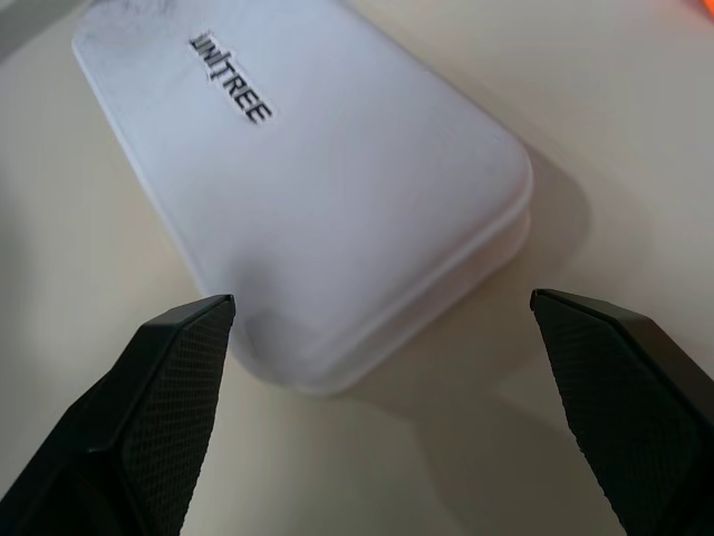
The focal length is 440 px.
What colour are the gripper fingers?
Black
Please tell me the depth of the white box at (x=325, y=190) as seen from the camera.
About 112 millimetres
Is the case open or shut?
The case looks shut.
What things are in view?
A case labelled UNITREE on a pale surface, two gripper fingers, and a bit of something orange at the top right edge.
